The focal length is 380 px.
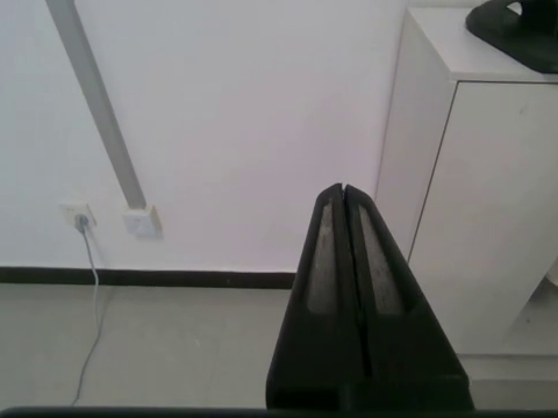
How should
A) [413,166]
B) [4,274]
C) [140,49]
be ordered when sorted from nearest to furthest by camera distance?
1. [413,166]
2. [140,49]
3. [4,274]

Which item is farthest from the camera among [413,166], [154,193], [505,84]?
[154,193]

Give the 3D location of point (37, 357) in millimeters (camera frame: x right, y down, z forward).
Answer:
(-551, 340, 899)

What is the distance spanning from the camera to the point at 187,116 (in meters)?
0.70

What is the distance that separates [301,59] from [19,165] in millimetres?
602

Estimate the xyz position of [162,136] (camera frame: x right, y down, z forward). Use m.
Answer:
(-0.218, -0.136, 0.728)

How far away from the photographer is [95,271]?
0.98 m

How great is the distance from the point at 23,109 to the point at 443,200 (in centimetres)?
73.0

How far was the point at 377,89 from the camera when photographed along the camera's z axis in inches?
25.15

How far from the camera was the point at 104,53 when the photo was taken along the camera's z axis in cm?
63.9

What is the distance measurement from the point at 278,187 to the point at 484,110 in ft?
1.53

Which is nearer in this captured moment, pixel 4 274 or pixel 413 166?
pixel 413 166

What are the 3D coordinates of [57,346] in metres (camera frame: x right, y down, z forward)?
(-0.515, 0.322, 0.912)

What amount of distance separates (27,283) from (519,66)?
1.17 m

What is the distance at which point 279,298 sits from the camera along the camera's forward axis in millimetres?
959

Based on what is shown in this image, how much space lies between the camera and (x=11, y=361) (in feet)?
2.94

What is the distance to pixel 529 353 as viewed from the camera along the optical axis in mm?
739

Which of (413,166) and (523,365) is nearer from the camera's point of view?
(413,166)

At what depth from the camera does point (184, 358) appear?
877mm

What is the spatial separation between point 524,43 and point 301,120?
14.98 inches

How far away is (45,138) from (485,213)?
0.77 metres

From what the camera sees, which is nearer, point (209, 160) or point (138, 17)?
point (138, 17)

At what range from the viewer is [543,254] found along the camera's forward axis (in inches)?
20.59
